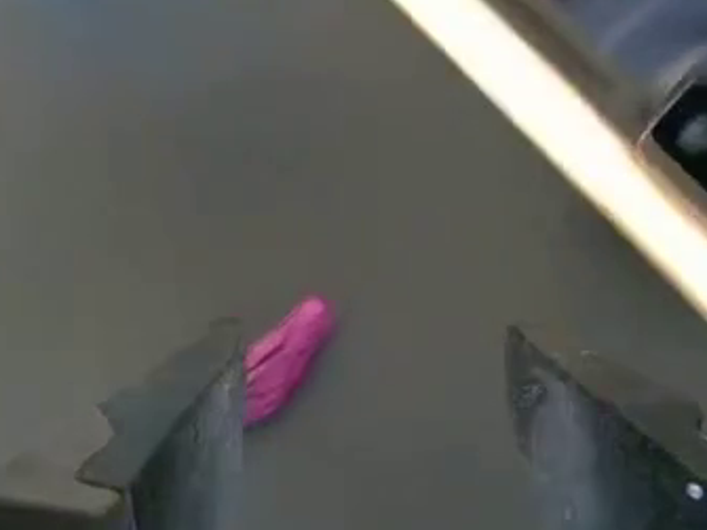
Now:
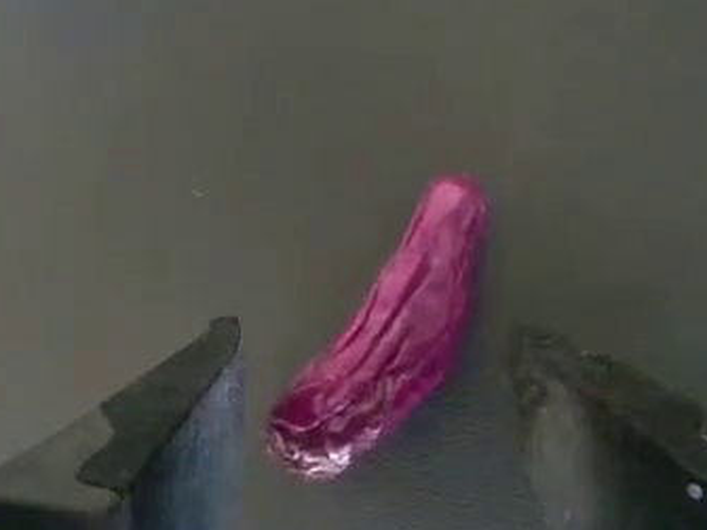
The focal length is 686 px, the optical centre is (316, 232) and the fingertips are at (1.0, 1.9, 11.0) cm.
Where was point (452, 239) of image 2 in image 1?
[302, 337]
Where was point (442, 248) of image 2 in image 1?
[290, 345]
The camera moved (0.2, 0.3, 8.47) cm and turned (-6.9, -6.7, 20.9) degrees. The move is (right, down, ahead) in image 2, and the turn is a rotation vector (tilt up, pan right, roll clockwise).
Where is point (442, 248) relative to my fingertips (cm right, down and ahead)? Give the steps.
Match in image 1: (290, 345)
Lens distortion: small
Corrected for the turn = (290, 345) rotated by (6.9, 6.7, -20.9) degrees = (395, 251)
Shift in x = 395 − 442 = -47 px
Pixels from centre = 395 − 316 = 79 px
Depth = (focal length × move right − pixels from centre × move ahead) / shift = (686 × 0.2 − 79 × 8.47) / (-47) = (137.2 − 669.13) / (-47) = -531.93 / (-47) = 11.3 cm
Right of the camera = (x − centre x) × depth / focal length = (442 − 316) × 11.3 / 686 = 2.1 cm
Down from the camera = (y − centre y) × depth / focal length = (248 − 232) × 11.3 / 686 = 0.3 cm
From the fingertips = (right, down, depth) − fingertips = (2.1, 0.3, 11.3) − (1.0, 1.9, 11.0) = (1.1, -1.6, 0.3) cm
If I closed now, would that point be between the fingertips? maybe
